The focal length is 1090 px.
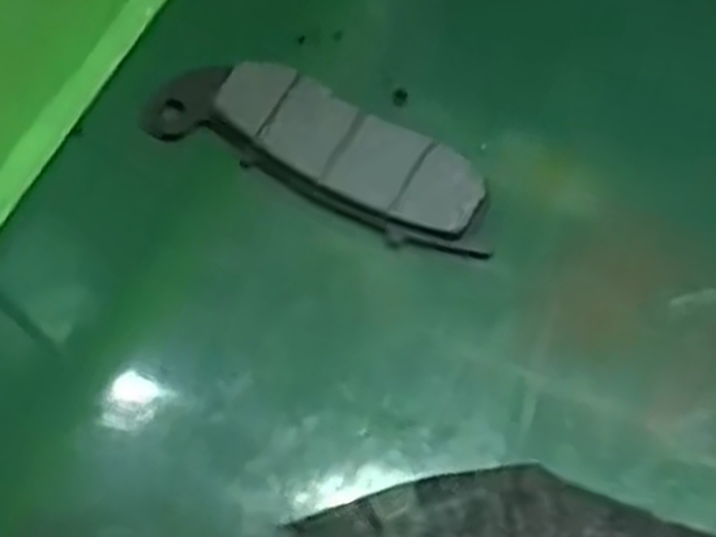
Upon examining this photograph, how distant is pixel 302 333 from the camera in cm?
26.8

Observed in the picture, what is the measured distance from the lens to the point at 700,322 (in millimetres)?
267

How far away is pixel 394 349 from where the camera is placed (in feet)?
0.866

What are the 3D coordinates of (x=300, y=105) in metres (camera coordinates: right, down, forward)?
(-0.015, -0.042, 0.279)

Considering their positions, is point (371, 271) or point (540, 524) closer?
point (540, 524)

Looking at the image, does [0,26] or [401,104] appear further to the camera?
[401,104]

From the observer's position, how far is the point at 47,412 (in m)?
0.344

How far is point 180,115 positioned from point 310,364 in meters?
0.075

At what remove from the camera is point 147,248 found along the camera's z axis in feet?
1.154

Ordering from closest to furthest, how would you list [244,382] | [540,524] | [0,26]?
[540,524]
[0,26]
[244,382]

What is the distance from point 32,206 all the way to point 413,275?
0.331 feet

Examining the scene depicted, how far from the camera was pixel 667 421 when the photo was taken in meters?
0.257

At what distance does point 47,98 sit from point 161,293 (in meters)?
0.103

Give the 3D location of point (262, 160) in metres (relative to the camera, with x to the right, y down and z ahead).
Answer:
(-0.024, -0.028, 0.278)

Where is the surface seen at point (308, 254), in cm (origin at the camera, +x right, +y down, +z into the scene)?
(-1.2, -0.4, 27.4)

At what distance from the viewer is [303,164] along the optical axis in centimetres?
27.3

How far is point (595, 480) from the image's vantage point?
25.2 centimetres

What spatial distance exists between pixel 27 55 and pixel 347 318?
0.100 metres

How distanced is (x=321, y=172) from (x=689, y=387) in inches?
4.03

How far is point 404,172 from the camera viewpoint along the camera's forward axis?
27.0cm

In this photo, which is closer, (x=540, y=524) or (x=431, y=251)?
(x=540, y=524)

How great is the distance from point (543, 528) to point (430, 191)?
4.52 inches

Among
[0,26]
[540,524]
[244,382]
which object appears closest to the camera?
[540,524]
